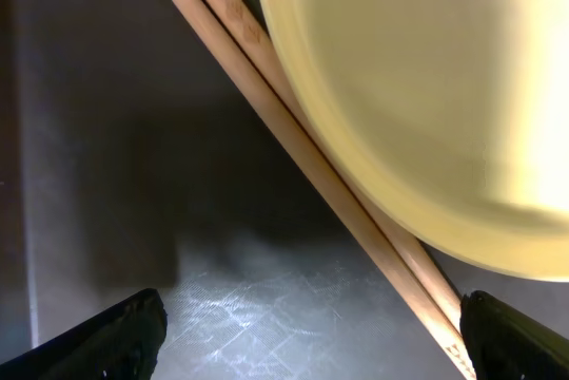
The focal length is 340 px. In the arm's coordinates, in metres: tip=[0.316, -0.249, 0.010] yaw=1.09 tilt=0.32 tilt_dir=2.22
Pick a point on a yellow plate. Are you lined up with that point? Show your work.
Yellow plate: pixel (363, 100)
Going straight down, the gripper lands at: (299, 283)
Error right in the picture ~ 0.019 m
Error up in the picture ~ 0.059 m
Picture right, in the arm's axes = (cos(yaw), sin(yaw)) = (cos(1.09), sin(1.09)) = (0.462, 0.887)
Picture up, in the arm's axes = (-sin(yaw), cos(yaw)) = (-0.887, 0.462)
Move = error right * picture right + error up * picture up = 0.019 * (0.462, 0.887) + 0.059 * (-0.887, 0.462) = (-0.044, 0.044) m
Goal = tip + move = (0.316, -0.249) + (-0.044, 0.044) = (0.272, -0.205) m
Distance to move = sqrt((-0.044)**2 + 0.044**2) = 0.062 m
Lined up (within 0.02 m)? 0.062 >= 0.02, so no
